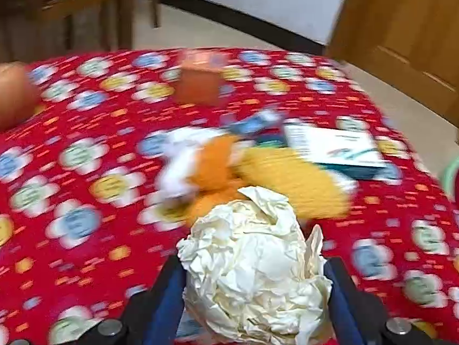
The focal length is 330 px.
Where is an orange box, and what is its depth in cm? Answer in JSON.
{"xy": [198, 84], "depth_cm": 31.9}
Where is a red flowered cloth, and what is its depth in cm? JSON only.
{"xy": [32, 232], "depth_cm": 19.8}
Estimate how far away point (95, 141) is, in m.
0.273
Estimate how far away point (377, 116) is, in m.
0.404
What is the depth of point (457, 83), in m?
1.556
